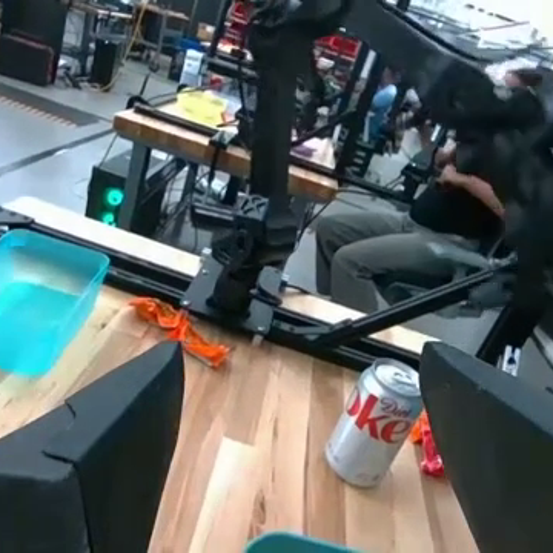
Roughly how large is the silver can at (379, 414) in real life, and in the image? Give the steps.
Physical size ≈ 13.1 cm
Endpoints: (343, 478), (407, 365)
Size in the image = √((407 - 343)² + (478 - 365)²) = 130 px
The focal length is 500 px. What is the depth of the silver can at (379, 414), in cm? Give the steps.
Depth = focal length × physical size / size in the image = 500 × 13.1 / 130 = 50.4 cm
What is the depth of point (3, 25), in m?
4.958
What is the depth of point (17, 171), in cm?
326.4
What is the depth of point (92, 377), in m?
0.531
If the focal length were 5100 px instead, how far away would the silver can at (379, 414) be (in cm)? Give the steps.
Depth = focal length × physical size / size in the image = 5100 × 13.1 / 130 = 513.9 cm
